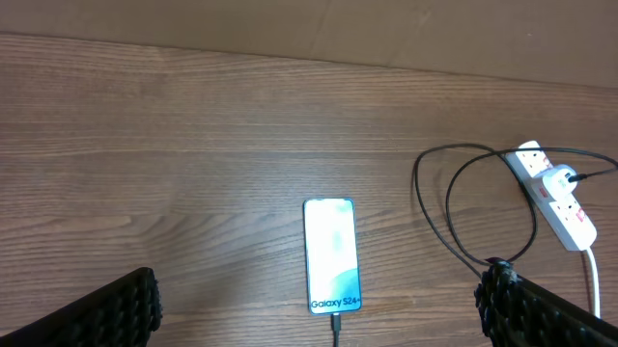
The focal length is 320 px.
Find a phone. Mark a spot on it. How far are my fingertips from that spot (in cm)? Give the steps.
Where the fingertips would meet: pixel (306, 284), depth ≈ 9.5 cm
Phone: pixel (333, 273), depth ≈ 44.1 cm
Ahead = object depth - fingertip depth = 44.1 - 9.5 = 34.6 cm
Right of the fingertips ≈ 3.4 cm
Down from the fingertips ≈ 10.6 cm
Total distance = √(ahead² + right² + down²) = √(34.6² + 3.4² + 10.6²) = 36.3 cm
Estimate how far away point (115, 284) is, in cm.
7.7
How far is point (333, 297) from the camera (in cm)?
43.3
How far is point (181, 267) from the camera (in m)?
0.404
